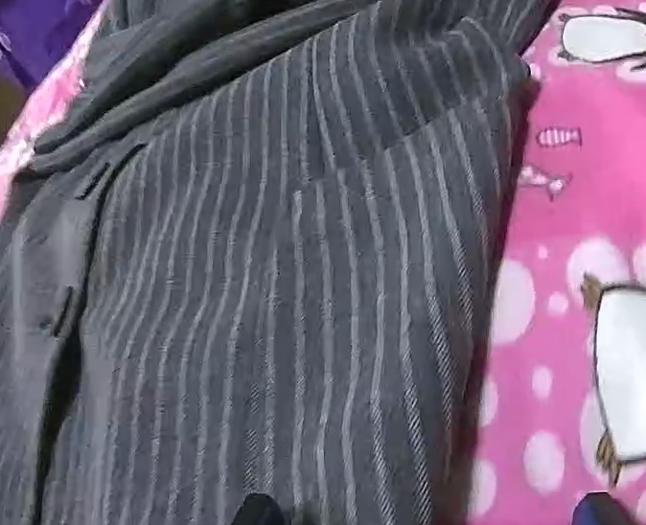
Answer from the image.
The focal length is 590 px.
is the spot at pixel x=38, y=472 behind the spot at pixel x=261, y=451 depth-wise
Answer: Yes
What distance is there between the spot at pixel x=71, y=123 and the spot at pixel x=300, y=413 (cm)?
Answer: ~35.0 centimeters
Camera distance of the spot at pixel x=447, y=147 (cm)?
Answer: Estimated at 17.1 centimeters.
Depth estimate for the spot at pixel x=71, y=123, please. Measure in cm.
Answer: Its depth is about 40.2 centimeters.
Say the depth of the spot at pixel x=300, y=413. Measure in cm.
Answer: The spot at pixel x=300, y=413 sits about 13.8 centimeters away.
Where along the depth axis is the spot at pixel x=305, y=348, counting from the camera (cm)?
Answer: That's 15.0 centimeters.
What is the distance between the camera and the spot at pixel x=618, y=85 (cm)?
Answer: Around 17.2 centimeters.
